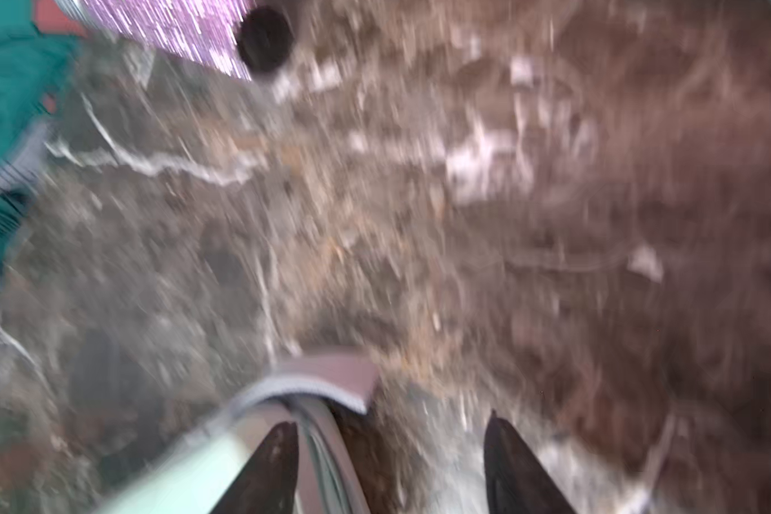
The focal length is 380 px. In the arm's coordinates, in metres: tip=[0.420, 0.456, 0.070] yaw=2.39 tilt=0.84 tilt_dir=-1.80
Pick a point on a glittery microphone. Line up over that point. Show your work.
Glittery microphone: at (200, 15)
Where the gripper would land: (464, 407)
Offset right in the picture: about -0.117 m
Offset up in the picture: about 0.167 m
Picture right, in the arm's axes = (cos(yaw), sin(yaw)) = (cos(2.39), sin(2.39)) = (-0.731, 0.683)
Picture up, in the arm's axes = (-sin(yaw), cos(yaw)) = (-0.683, -0.731)
Move = offset right * picture right + offset up * picture up = -0.117 * (-0.731, 0.683) + 0.167 * (-0.683, -0.731) = (-0.029, -0.202) m
New position = tip + move = (0.420, 0.456) + (-0.029, -0.202) = (0.391, 0.254) m
Length of the move = sqrt((-0.029)^2 + (-0.202)^2) = 0.204 m
Lined up before the move (within 0.02 m)? 0.204 >= 0.02, so no
